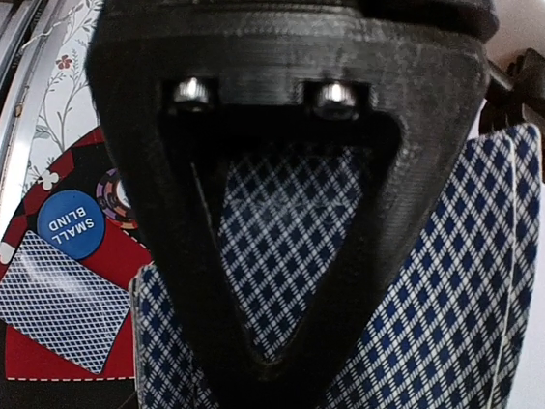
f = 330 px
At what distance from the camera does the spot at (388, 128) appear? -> ~0.043 metres.
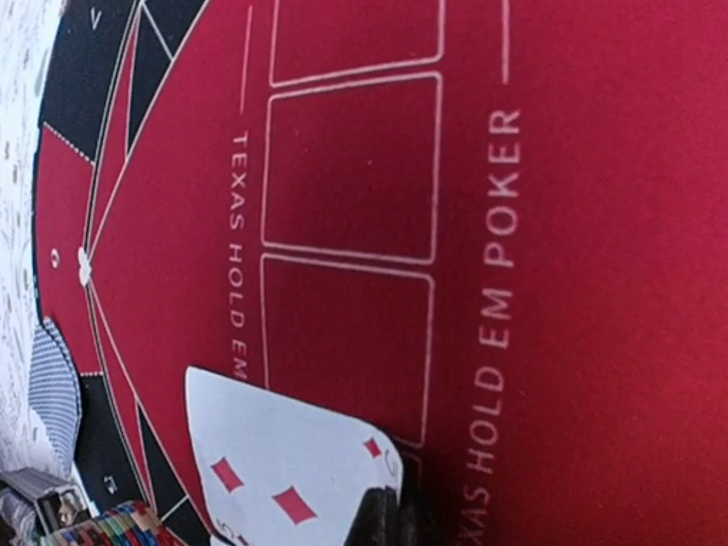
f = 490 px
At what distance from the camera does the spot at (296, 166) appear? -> ~0.105 metres.
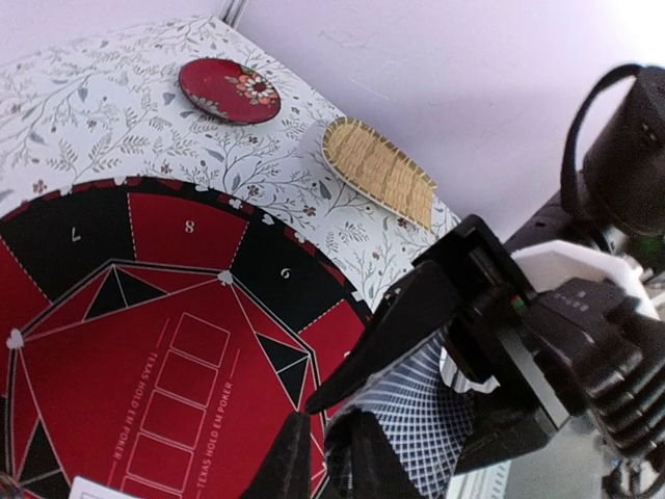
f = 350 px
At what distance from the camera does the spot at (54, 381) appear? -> ~0.199 metres.
